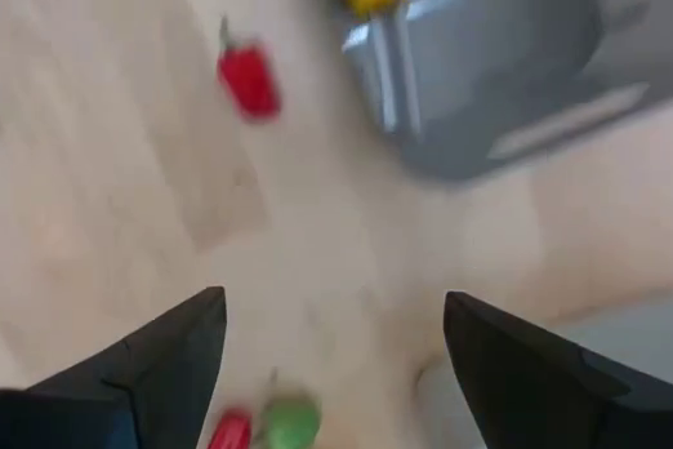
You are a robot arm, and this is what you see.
Gripper needs to face the tiny red pepper seen at x=245, y=75. What's the shift across and up/down (centimetres)? Digits only. Use signs: + is right and down. -> [-3.6, -5.7]
What's the approach-axis offset to the tiny red pepper seen at x=245, y=75 from the fingertips (centimetres)? Digits only. -> 10.7
